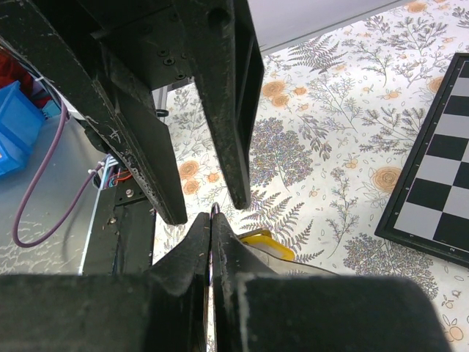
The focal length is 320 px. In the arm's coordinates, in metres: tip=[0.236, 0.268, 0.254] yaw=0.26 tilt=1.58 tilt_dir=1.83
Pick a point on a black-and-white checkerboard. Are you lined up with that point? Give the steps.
Black-and-white checkerboard: pixel (453, 212)
Going straight down, the gripper lands at: (300, 344)
Gap right in the image: about 0.179 m
Gap up in the image: about 0.104 m
Image right, in the arm's axes = (cos(yaw), sin(yaw)) = (cos(0.26), sin(0.26)) = (0.966, 0.257)
Image up, in the arm's axes = (-sin(yaw), cos(yaw)) = (-0.257, 0.966)
Move = gap right * image right + gap up * image up = 0.179 * (0.966, 0.257) + 0.104 * (-0.257, 0.966) = (0.146, 0.146) m
Target = tip + move = (0.236, 0.268) + (0.146, 0.146) = (0.382, 0.414) m
Length of the move = sqrt(0.146^2 + 0.146^2) = 0.206 m
Lined up (within 0.02 m)? 0.206 >= 0.02, so no
